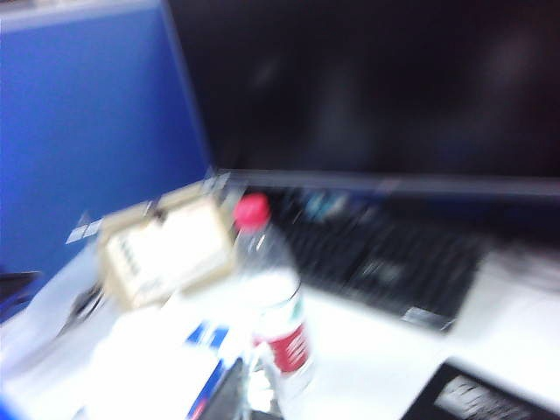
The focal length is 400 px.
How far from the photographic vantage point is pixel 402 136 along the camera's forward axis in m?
0.499

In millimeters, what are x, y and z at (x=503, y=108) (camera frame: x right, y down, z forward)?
(234, -107, 428)

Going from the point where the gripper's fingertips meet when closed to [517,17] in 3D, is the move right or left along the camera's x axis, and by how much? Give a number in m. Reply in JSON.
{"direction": "right", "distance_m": 0.231}

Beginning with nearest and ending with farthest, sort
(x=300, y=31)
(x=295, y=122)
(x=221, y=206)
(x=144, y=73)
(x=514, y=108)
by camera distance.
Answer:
(x=514, y=108)
(x=300, y=31)
(x=295, y=122)
(x=221, y=206)
(x=144, y=73)

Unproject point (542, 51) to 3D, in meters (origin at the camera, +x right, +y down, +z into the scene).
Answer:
(0.249, -0.153, 0.386)

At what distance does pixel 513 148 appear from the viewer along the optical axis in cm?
44.4

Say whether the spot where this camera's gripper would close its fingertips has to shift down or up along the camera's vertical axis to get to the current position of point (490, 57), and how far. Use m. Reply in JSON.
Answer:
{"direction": "up", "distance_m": 0.192}

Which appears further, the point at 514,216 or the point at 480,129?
the point at 514,216

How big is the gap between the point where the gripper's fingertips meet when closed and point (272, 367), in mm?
363

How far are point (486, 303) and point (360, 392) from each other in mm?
210

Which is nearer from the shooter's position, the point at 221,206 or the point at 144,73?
the point at 221,206

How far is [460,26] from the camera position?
407 mm

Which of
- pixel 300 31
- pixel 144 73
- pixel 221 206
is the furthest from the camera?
pixel 144 73

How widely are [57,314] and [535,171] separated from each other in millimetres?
722

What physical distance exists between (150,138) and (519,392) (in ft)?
2.511

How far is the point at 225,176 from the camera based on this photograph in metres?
0.686

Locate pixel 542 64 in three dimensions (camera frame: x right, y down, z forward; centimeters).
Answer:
(25.2, -14.2, 39.1)

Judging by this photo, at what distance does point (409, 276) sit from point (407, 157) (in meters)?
0.156

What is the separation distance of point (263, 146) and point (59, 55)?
40.1 centimetres

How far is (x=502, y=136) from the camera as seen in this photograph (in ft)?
1.453

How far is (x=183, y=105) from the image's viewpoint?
0.896 metres

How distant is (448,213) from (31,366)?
68.7 centimetres

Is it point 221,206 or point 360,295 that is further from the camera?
point 221,206

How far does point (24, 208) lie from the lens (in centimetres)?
68.6

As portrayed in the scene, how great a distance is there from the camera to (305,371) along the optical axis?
45.3cm

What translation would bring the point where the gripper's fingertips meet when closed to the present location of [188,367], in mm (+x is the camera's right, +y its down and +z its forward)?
(-99, 141, 350)

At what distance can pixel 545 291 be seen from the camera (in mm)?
517
